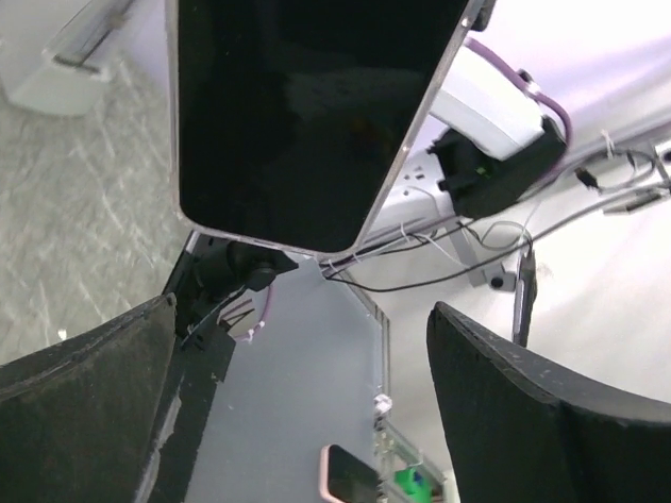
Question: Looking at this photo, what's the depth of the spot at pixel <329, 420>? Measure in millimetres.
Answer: 750 mm.

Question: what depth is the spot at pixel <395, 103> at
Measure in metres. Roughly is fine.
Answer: 0.14 m.

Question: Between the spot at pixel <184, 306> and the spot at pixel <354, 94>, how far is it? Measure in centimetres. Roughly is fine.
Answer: 47 cm.

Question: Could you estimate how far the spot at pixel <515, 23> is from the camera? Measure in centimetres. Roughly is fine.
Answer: 69 cm.

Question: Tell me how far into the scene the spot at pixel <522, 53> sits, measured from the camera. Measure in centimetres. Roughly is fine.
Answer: 72 cm.

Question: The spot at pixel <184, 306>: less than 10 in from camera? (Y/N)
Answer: N.

